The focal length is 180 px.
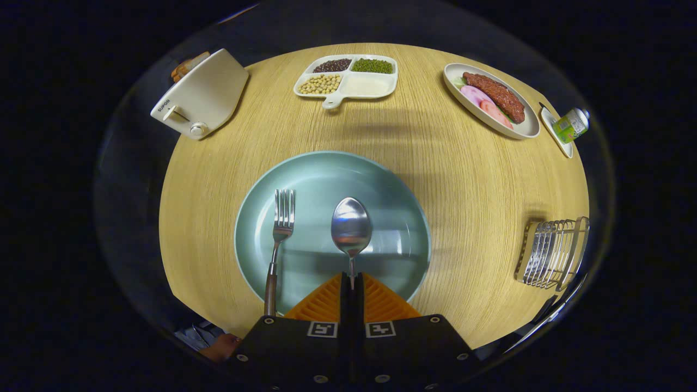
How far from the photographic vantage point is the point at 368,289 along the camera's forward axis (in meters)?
0.110

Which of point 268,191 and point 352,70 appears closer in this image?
point 268,191

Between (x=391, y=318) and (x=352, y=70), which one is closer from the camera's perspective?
(x=391, y=318)

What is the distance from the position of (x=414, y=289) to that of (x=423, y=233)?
61 millimetres

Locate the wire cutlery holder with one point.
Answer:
[552, 251]

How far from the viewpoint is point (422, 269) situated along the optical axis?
5.71 inches

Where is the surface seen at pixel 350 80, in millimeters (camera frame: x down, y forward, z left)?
(-215, 210, 5)

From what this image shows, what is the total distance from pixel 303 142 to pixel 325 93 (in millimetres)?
95

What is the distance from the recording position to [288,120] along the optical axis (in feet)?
0.718

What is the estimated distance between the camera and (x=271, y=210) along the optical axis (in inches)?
7.21

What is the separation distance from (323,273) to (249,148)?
8.55 inches

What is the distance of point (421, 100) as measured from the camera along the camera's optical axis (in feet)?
0.661

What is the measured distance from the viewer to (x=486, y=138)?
0.591 ft

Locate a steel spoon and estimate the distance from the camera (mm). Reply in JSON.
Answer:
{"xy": [351, 226], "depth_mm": 170}

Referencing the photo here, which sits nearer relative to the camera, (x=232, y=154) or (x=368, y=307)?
(x=368, y=307)

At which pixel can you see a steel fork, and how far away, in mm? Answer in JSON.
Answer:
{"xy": [279, 239], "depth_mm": 177}

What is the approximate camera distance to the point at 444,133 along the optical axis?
189 millimetres

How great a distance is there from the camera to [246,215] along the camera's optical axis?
0.169m

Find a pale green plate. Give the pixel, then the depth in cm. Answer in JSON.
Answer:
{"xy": [381, 179], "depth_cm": 16.5}

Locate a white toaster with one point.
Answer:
(201, 95)

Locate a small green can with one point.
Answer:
(572, 125)

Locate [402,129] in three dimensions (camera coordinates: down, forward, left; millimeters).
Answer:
(-103, 196, -59)

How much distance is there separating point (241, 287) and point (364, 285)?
0.192 meters
